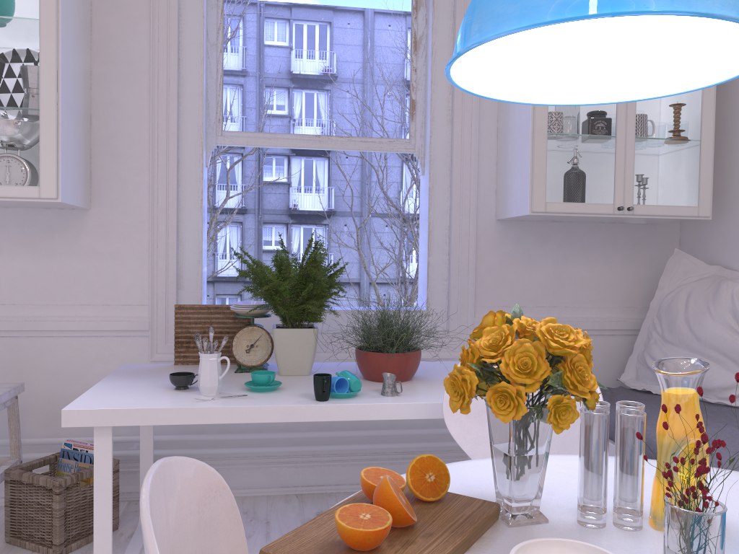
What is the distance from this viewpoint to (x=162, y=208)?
276 centimetres

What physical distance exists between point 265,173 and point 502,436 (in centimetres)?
536

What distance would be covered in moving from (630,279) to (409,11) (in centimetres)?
167

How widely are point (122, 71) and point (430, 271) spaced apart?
1.61m

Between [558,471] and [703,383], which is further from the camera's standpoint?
[703,383]

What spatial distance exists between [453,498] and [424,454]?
0.09m

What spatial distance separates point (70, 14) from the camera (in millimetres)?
2423

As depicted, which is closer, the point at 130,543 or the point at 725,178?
the point at 130,543

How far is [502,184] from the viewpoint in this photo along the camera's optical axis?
291 centimetres

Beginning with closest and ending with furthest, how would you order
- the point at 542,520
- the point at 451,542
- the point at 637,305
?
the point at 451,542, the point at 542,520, the point at 637,305

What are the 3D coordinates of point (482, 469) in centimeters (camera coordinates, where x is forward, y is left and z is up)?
(130, -23, -39)

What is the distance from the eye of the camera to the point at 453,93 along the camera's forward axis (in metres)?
2.96

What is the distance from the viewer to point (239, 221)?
6.09m

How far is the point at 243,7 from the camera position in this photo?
2928mm

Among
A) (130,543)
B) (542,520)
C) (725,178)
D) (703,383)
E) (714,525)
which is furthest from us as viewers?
(725,178)

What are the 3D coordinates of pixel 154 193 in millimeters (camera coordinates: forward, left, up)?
(2748, 922, 358)

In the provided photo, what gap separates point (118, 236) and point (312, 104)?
1.05m

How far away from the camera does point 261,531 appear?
2.44m

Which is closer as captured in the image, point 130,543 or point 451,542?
point 451,542

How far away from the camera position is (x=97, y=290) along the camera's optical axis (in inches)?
108

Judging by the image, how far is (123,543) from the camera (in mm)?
2321

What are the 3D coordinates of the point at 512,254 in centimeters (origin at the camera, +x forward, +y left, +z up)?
(301, -67, 10)

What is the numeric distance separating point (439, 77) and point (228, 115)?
3.24ft
